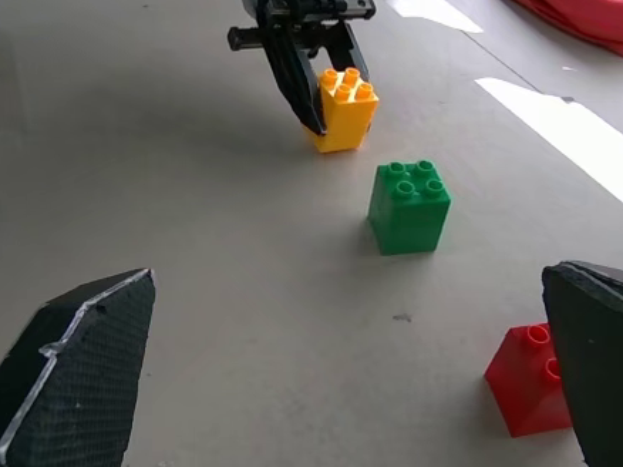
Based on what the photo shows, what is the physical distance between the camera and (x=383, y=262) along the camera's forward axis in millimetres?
294

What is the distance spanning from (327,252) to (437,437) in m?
0.108

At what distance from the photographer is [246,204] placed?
0.317 m

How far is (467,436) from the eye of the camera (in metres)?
0.229

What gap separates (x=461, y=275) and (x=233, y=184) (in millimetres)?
138

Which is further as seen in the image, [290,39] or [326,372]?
[290,39]

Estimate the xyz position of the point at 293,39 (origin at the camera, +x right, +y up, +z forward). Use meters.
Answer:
(-0.011, 0.120, 0.343)

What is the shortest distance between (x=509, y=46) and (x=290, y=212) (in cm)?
28.4

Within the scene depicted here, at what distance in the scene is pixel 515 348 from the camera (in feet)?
0.723

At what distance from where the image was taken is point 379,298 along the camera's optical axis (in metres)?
0.276

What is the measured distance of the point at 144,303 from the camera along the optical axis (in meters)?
0.095

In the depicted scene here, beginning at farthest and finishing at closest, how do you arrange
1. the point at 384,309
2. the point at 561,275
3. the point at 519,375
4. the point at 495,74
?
the point at 495,74 → the point at 384,309 → the point at 519,375 → the point at 561,275

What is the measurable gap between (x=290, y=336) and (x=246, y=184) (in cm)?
10.8

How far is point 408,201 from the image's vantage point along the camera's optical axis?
0.275 meters

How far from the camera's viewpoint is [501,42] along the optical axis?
1.573 ft

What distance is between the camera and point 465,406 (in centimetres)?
23.9

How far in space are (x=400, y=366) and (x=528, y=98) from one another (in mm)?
261

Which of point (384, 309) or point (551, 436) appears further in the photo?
point (384, 309)

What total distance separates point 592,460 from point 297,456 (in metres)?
0.153

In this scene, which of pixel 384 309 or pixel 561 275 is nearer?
pixel 561 275

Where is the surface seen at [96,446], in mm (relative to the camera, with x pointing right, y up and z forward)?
(-29, -29, 75)

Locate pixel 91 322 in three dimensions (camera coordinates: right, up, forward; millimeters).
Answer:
(-30, -12, 76)

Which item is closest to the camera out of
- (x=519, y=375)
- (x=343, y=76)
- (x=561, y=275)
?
(x=561, y=275)
